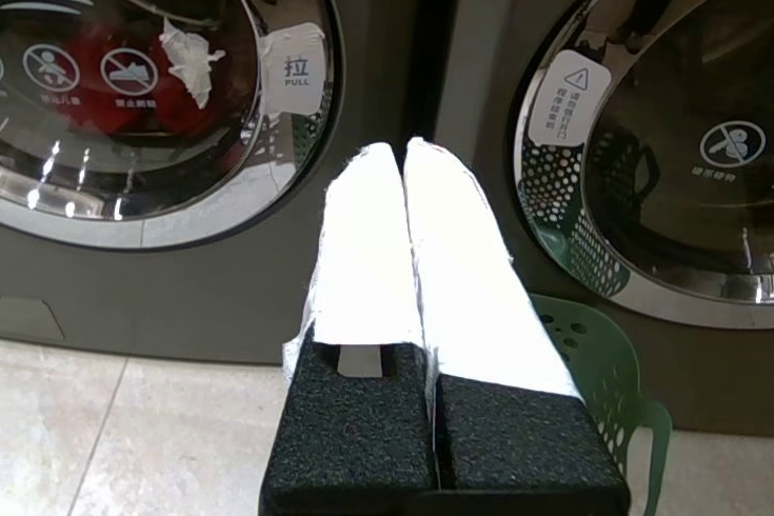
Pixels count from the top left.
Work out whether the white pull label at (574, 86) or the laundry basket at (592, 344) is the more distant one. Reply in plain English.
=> Farther: the laundry basket
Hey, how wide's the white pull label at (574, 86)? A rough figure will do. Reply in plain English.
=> My estimate is 54 mm.
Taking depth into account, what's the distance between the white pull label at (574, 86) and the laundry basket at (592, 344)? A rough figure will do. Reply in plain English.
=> 372 mm
